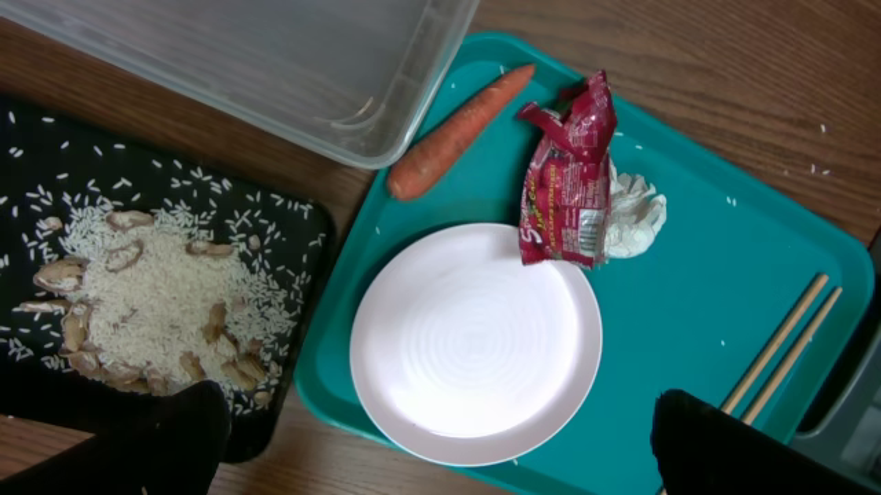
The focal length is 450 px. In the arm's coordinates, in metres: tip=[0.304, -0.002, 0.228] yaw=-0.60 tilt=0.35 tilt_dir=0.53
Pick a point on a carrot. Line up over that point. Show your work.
Carrot: pixel (430, 158)
Where the gripper would land: (389, 248)
Error right in the picture ≈ 0.026 m
Error up in the picture ≈ 0.064 m
Picture right, in the arm's axes = (cos(yaw), sin(yaw)) = (cos(-0.60), sin(-0.60)) = (0.825, -0.565)
Picture up, in the arm's axes = (-sin(yaw), cos(yaw)) = (0.565, 0.825)
Move = error right × picture right + error up × picture up = 0.026 × (0.825, -0.565) + 0.064 × (0.565, 0.825) = (0.058, 0.038) m
Target = tip + move = (0.304, -0.002) + (0.058, 0.038) = (0.362, 0.036) m
Distance to move = √(0.058² + 0.038²) = 0.069 m
Lined up before the move (within 0.02 m)? 0.069 ≥ 0.02, so no
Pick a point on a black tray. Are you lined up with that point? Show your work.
Black tray: pixel (47, 396)
Where the gripper would land: (389, 248)
Error right in the picture ≈ -0.232 m
Error up in the picture ≈ -0.100 m
Picture right, in the arm's axes = (cos(yaw), sin(yaw)) = (cos(-0.60), sin(-0.60)) = (0.825, -0.565)
Picture up, in the arm's axes = (-sin(yaw), cos(yaw)) = (0.565, 0.825)
Move = error right × picture right + error up × picture up = -0.232 × (0.825, -0.565) + (-0.100) × (0.565, 0.825) = (-0.248, 0.049) m
Target = tip + move = (0.304, -0.002) + (-0.248, 0.049) = (0.056, 0.047) m
Distance to move = √((-0.248)² + 0.049²) = 0.253 m
Lined up (within 0.02 m)? 0.253 ≥ 0.02, so no
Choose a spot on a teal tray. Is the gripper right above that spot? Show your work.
Teal tray: pixel (698, 297)
Where the gripper would land: (389, 248)
Error right in the picture ≈ 0.255 m
Error up in the picture ≈ -0.044 m
Picture right, in the arm's axes = (cos(yaw), sin(yaw)) = (cos(-0.60), sin(-0.60)) = (0.825, -0.565)
Picture up, in the arm's axes = (-sin(yaw), cos(yaw)) = (0.565, 0.825)
Move = error right × picture right + error up × picture up = 0.255 × (0.825, -0.565) + (-0.044) × (0.565, 0.825) = (0.186, -0.180) m
Target = tip + move = (0.304, -0.002) + (0.186, -0.180) = (0.490, -0.182) m
Distance to move = √(0.186² + (-0.180)²) = 0.259 m
Lined up (within 0.02 m)? 0.259 ≥ 0.02, so no
